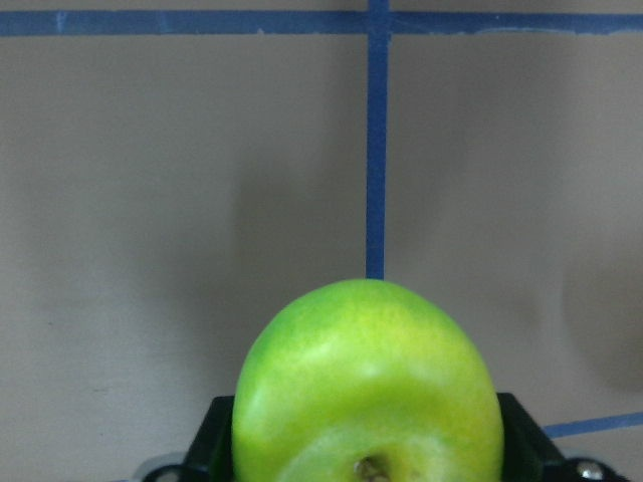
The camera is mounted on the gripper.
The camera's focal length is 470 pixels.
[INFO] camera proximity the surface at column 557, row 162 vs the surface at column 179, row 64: The surface at column 179, row 64.
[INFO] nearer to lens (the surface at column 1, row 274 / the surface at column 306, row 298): The surface at column 306, row 298.
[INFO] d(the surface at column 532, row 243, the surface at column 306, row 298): 16.1 cm.
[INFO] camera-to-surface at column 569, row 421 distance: 29.0 cm.
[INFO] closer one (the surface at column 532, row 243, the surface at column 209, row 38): The surface at column 209, row 38.
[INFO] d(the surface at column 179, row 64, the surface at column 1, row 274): 12.9 cm.
